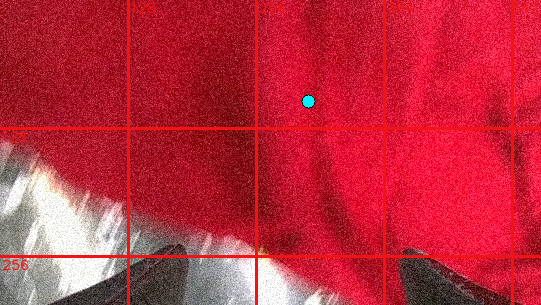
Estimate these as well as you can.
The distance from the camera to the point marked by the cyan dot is twenty-three centimetres.
